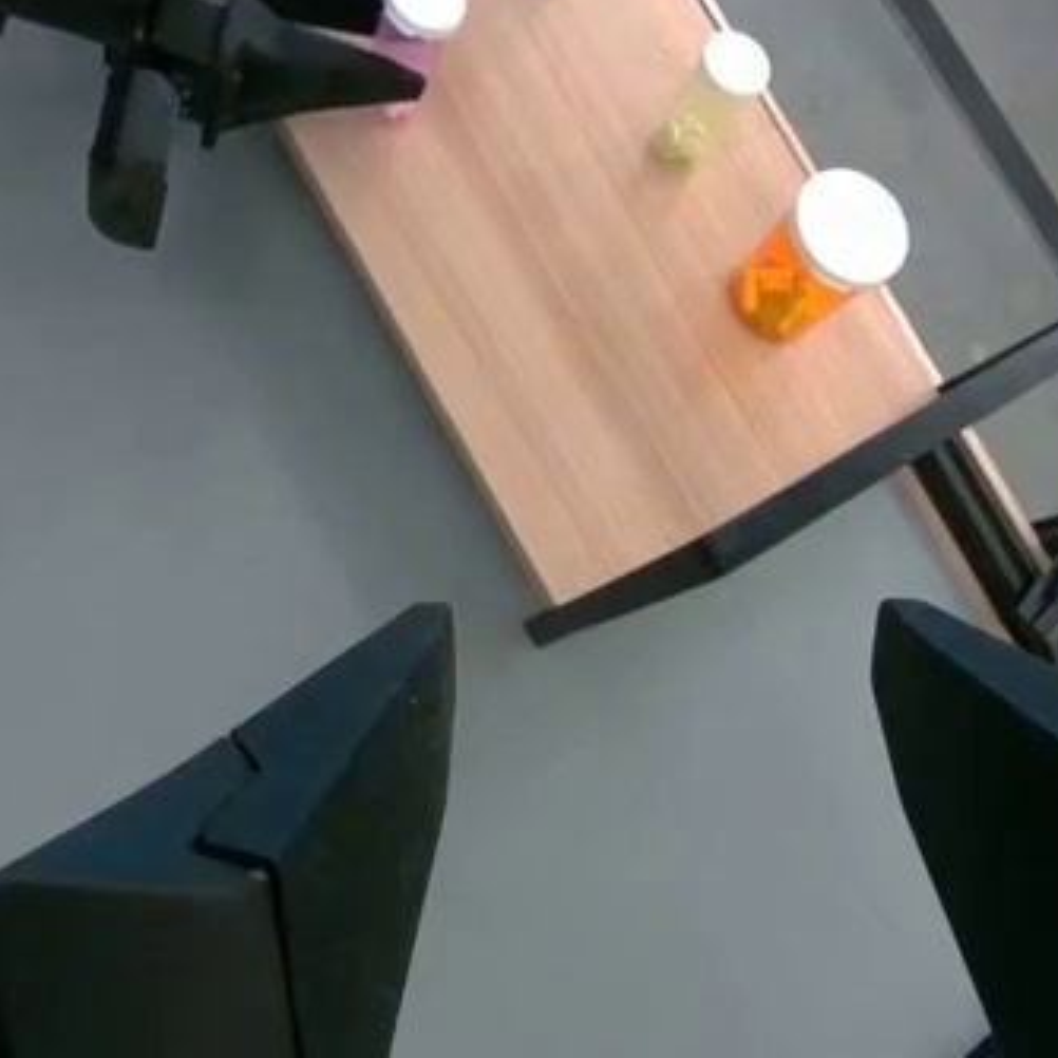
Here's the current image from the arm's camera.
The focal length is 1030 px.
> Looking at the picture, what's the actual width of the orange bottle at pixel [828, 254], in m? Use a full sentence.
Width-wise, the orange bottle at pixel [828, 254] comes in at 0.040 metres.
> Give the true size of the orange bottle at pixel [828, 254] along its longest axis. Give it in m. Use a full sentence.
Measured along its longest side, the orange bottle at pixel [828, 254] is about 0.071 metres.
